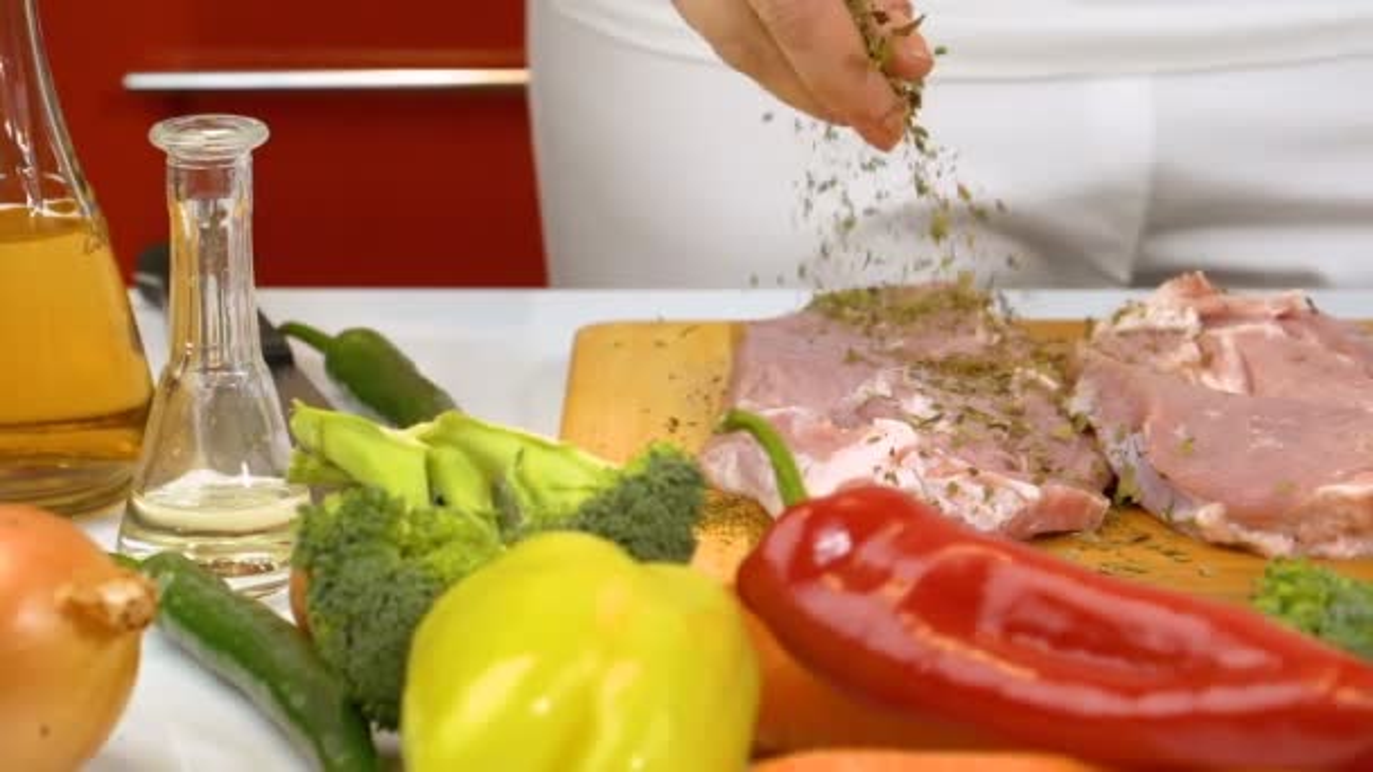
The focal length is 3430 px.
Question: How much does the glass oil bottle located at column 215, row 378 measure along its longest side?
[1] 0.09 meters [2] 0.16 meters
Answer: [2]

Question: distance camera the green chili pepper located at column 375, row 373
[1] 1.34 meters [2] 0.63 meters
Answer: [1]

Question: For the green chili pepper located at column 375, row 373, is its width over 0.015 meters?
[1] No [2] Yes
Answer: [2]

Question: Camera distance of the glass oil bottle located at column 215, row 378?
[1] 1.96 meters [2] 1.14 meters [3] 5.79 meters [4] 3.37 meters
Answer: [2]

